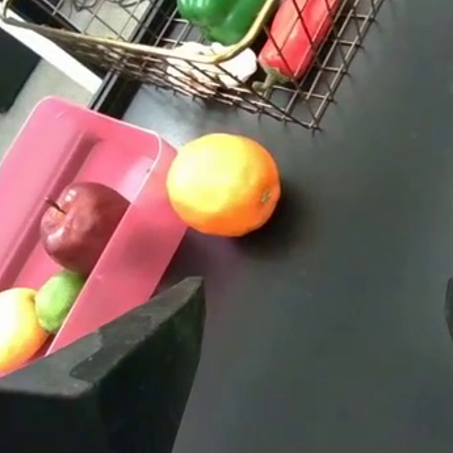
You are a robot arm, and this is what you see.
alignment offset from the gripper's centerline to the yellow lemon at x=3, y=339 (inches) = left: 9.3, then down: 5.7
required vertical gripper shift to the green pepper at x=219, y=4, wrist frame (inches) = up: 4.0
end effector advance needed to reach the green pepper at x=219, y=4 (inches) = 11.0
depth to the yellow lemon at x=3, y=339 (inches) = 13.1
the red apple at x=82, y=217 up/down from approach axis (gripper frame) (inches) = down: 1.7
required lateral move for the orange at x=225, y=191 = left
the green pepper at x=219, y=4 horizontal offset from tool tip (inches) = left: 2.6
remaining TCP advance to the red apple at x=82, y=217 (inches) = 7.2
